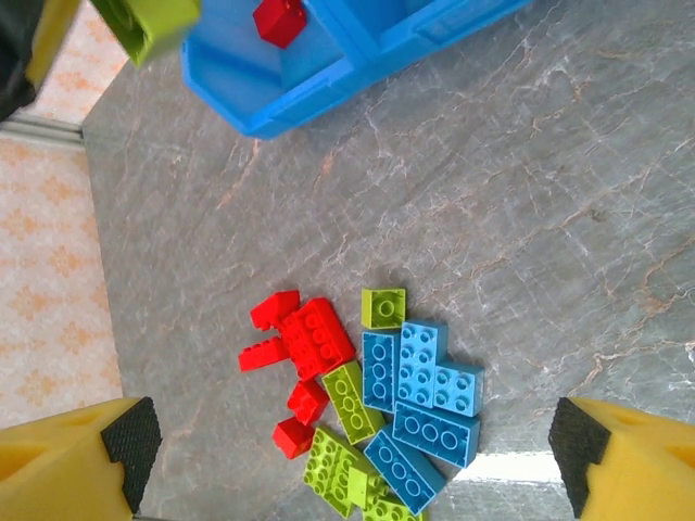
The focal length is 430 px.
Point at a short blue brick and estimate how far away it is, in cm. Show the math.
Location: (380, 350)
Edge pixels: (363, 371), (395, 373)
Apparent size = √((395 - 363)² + (373 - 371)²) = 32 px
Physical size ≈ 2.8 cm
Distance from the camera = focal length · physical size / apparent size = 430 · 2.8 / 32 = 37.6 cm
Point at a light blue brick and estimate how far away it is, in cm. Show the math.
Location: (459, 390)
Edge pixels: (435, 385), (483, 392)
Apparent size = √((483 - 435)² + (392 - 385)²) = 49 px
Physical size ≈ 3.5 cm
Distance from the camera = focal length · physical size / apparent size = 430 · 3.5 / 49 = 30.7 cm
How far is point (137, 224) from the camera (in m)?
0.662
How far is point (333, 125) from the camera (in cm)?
40.6
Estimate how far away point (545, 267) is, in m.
0.290
